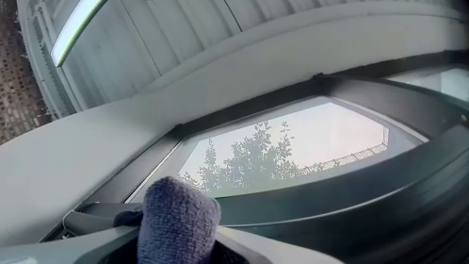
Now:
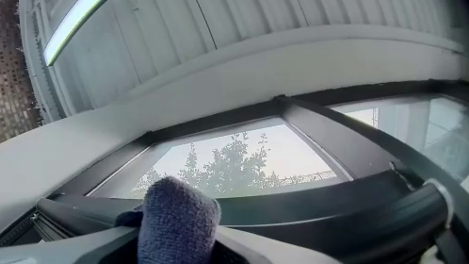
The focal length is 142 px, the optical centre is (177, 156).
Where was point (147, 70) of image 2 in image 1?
[166, 60]
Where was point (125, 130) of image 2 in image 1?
[154, 125]
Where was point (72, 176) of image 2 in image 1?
[104, 180]
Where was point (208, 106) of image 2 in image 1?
[245, 90]
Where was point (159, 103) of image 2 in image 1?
[188, 92]
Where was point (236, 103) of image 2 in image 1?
[275, 85]
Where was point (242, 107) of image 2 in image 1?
[281, 88]
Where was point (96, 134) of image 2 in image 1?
[126, 128]
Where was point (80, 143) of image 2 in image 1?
[110, 139]
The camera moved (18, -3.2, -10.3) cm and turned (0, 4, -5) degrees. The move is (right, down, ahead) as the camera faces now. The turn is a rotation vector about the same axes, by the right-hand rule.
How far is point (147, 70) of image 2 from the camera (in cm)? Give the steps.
Same point in image 1: (166, 60)
Lens distortion: too large to triangulate
Depth by eye: about 116.7 cm
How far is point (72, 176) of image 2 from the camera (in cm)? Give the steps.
Same point in image 1: (104, 180)
Lens distortion: too large to triangulate
Depth by eye: about 57.9 cm
